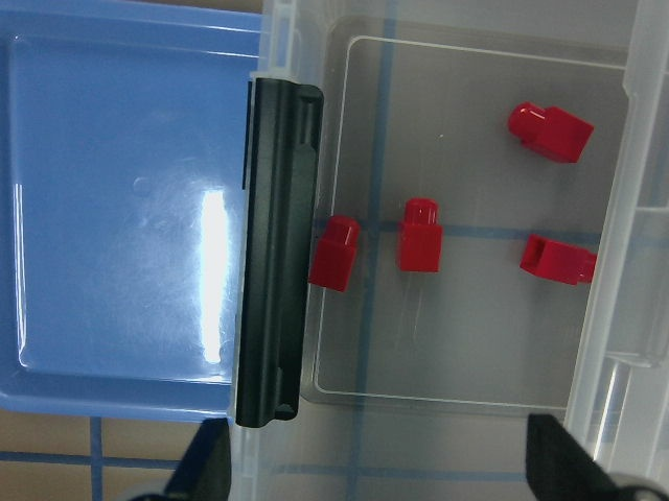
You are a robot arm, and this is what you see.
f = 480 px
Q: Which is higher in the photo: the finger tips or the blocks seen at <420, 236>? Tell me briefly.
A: The blocks seen at <420, 236> is higher in the photo.
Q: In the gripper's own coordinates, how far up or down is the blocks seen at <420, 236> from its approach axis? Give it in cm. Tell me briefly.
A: The gripper should go 4.5cm up.
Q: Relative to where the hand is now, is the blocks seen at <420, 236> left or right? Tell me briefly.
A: My answer: right.
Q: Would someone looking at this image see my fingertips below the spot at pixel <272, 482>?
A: No.
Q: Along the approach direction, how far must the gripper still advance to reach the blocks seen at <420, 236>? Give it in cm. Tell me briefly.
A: 22.3cm or so.
